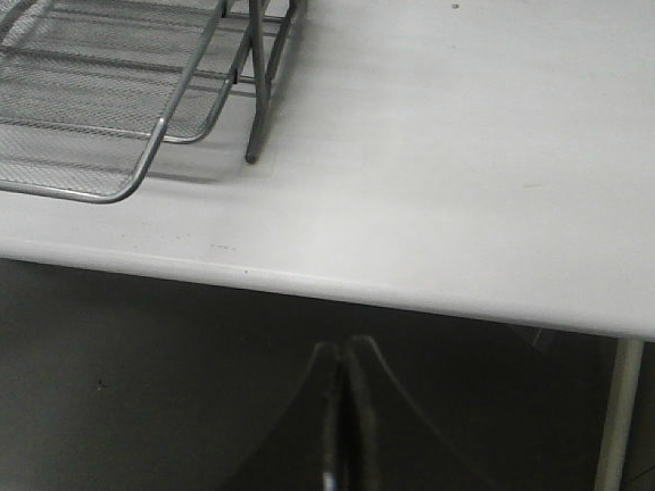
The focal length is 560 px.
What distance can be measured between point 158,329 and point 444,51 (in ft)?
2.406

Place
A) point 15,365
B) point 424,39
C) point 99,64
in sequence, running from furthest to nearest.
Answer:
point 15,365
point 424,39
point 99,64

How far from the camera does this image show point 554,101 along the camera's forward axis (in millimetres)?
544

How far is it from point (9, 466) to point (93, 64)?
0.886 m

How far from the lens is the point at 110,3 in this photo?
0.617 metres

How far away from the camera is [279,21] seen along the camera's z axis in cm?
59.4

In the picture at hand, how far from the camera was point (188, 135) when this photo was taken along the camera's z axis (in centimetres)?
44.7

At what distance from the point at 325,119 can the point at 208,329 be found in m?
0.618

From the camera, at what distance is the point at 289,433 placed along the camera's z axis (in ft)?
0.263

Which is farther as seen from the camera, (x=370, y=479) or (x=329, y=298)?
(x=329, y=298)

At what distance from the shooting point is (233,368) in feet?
3.661

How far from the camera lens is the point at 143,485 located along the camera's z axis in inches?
42.30

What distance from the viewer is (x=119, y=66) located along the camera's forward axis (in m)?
0.560

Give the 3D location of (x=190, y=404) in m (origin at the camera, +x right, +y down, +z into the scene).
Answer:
(-0.280, 0.324, 1.167)

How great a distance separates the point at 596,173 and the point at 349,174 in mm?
217

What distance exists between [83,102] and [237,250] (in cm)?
23.0

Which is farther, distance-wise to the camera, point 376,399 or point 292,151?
point 292,151

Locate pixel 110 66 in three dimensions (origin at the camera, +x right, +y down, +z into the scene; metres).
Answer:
(-0.215, -0.178, 0.560)

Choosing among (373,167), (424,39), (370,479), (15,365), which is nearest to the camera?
(370,479)

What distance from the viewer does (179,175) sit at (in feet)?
1.596

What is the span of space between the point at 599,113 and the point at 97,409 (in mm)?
1061

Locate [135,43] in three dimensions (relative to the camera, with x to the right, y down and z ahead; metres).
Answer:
(-0.197, -0.208, 0.580)

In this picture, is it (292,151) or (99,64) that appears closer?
(292,151)
